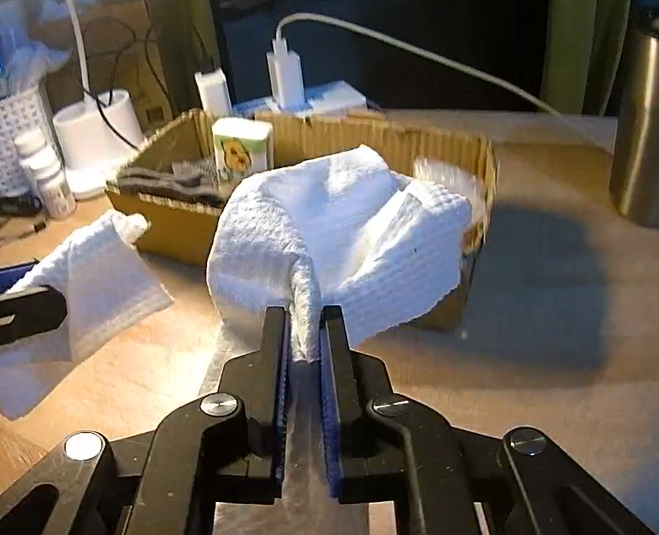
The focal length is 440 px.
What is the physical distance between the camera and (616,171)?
30.8 cm

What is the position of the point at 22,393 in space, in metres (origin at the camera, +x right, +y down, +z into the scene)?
(-0.127, 0.059, 0.149)

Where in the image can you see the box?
[451,308]

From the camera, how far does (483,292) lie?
0.278m

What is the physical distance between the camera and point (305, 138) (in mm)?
343

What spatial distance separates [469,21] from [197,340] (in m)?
0.811

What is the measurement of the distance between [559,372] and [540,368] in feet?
0.039

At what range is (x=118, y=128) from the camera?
0.412m

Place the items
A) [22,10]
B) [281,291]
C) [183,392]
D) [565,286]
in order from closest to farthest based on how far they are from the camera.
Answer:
[281,291] < [183,392] < [565,286] < [22,10]

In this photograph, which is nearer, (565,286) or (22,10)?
(565,286)

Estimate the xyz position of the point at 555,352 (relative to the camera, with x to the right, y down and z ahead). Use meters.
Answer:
(0.134, 0.054, 0.236)

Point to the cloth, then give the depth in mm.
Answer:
(343,229), 134 mm

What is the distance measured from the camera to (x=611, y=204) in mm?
324

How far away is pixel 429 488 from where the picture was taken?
0.060 m

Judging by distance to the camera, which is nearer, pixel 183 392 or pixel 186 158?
pixel 183 392

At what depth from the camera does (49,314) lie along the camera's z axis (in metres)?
0.146

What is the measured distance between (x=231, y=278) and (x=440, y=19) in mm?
834

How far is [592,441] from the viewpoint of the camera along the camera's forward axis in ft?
0.625

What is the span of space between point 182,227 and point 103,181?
19.4cm
